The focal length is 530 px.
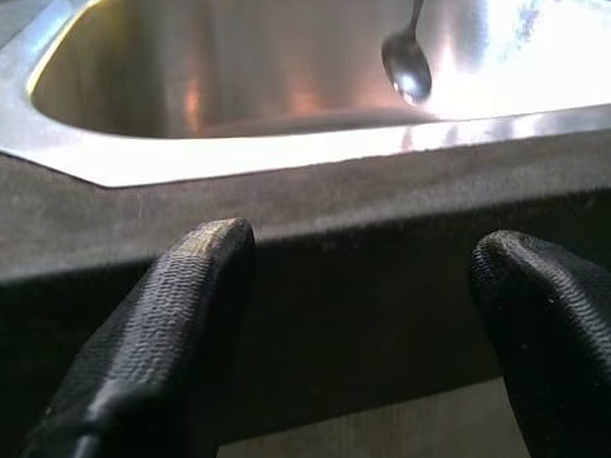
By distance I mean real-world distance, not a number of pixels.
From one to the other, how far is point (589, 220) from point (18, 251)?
0.153m

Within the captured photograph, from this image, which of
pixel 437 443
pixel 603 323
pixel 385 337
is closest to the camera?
pixel 603 323

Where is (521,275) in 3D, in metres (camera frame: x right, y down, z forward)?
(0.034, 0.007, 0.083)

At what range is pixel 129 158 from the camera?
0.168m

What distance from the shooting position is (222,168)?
0.161 m

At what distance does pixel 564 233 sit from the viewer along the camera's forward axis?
5.89 inches

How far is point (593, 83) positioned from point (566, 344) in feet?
1.462

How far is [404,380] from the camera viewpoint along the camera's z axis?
0.574ft

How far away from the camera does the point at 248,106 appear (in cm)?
59.7

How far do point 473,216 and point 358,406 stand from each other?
7.9cm

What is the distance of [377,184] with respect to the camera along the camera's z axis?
0.494 ft

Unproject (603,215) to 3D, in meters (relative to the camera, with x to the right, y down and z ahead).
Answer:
(0.088, -0.004, 0.150)

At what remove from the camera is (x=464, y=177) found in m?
0.153

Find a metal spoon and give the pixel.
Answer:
(410, 65)

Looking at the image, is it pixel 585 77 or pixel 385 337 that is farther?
pixel 585 77

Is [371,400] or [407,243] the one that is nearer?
[407,243]

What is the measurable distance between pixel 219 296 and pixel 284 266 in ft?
0.190

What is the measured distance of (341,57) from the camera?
599mm
